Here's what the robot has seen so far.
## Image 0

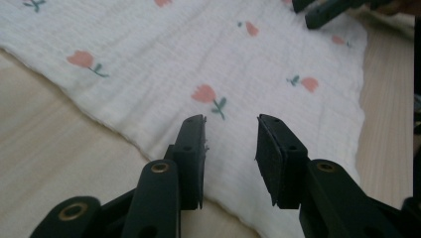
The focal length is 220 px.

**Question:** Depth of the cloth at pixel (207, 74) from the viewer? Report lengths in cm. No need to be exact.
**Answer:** 16

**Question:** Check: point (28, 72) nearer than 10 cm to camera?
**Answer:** Nope

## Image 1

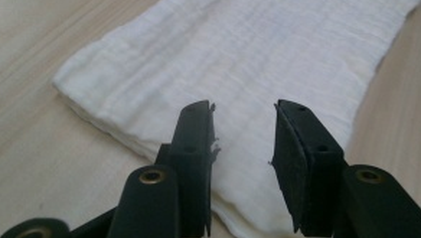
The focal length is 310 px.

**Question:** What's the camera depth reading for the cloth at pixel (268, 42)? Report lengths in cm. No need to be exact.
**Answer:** 20

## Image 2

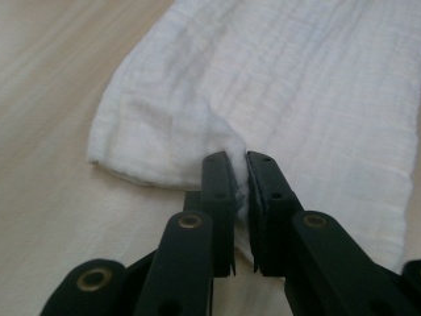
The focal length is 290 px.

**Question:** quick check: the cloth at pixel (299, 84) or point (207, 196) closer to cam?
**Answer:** point (207, 196)

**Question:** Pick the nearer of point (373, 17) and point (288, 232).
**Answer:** point (288, 232)

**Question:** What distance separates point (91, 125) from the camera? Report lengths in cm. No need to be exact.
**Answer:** 12

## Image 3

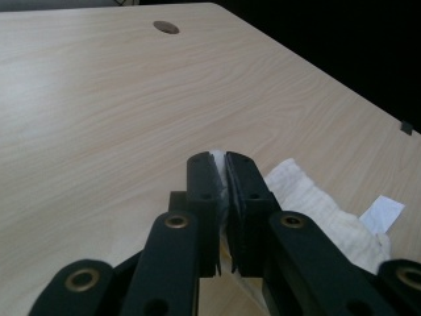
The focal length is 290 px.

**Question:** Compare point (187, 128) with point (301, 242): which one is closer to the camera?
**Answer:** point (301, 242)

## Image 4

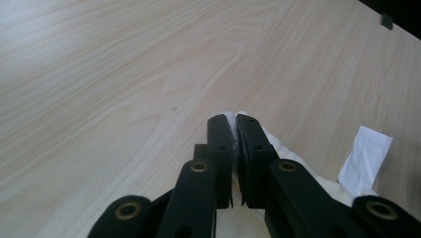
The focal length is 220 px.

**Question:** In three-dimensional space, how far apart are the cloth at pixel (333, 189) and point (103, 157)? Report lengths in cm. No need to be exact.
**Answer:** 18

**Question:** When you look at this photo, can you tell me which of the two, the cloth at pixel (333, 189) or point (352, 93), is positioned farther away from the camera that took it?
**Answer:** point (352, 93)

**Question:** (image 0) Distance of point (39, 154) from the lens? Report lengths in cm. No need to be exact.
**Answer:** 11

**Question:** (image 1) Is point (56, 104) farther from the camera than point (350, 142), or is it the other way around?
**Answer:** point (350, 142)

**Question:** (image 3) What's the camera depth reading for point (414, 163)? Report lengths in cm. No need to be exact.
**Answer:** 48

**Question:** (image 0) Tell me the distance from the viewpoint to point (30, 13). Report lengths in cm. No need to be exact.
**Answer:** 15

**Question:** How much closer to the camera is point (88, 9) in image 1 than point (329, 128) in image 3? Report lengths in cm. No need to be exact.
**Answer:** 27

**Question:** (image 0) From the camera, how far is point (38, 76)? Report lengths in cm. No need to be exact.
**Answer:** 13

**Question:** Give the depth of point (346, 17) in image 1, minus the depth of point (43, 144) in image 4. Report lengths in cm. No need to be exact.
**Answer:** 10

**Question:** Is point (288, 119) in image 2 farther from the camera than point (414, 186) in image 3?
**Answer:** Nope

